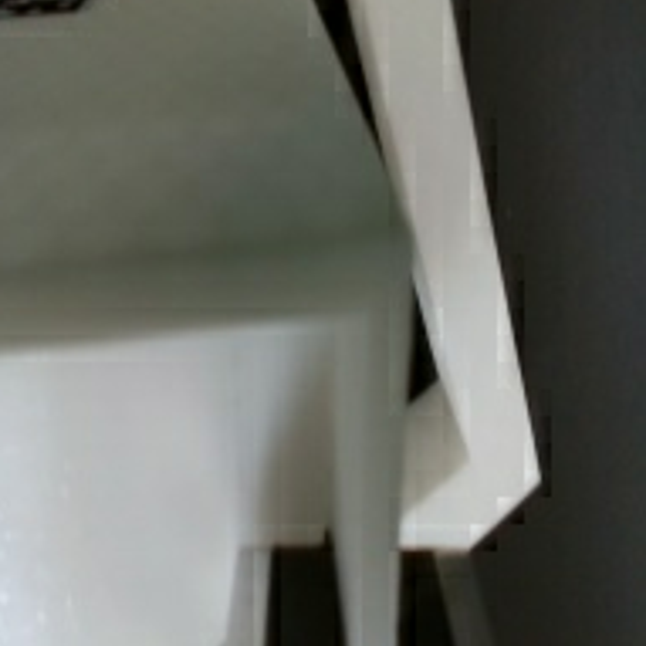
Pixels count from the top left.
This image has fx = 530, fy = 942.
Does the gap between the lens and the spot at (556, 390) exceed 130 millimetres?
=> yep
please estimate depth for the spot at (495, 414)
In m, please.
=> 0.175 metres
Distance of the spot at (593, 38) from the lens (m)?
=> 0.177 metres
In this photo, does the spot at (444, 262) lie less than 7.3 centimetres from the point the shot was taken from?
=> nope
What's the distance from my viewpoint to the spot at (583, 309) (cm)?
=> 20.3 centimetres
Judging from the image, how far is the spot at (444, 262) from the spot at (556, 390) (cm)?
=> 8.0 centimetres
